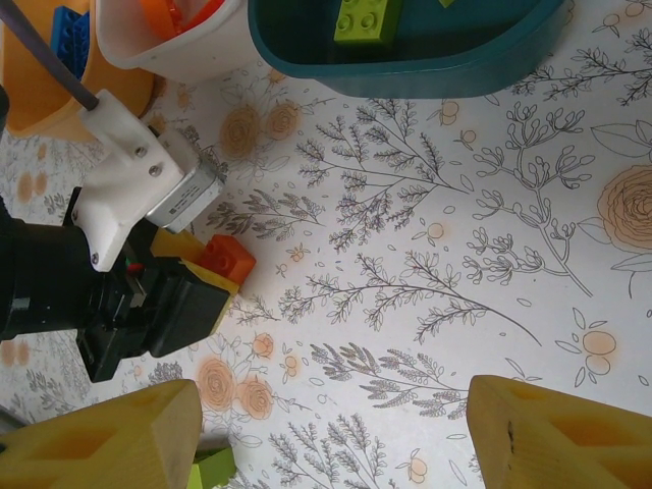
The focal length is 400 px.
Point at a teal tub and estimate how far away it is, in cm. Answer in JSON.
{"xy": [503, 41], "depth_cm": 14.9}
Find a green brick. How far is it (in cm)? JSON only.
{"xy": [368, 22], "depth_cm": 23.0}
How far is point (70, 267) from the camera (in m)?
0.195
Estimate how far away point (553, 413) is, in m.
0.071
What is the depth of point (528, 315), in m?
0.198
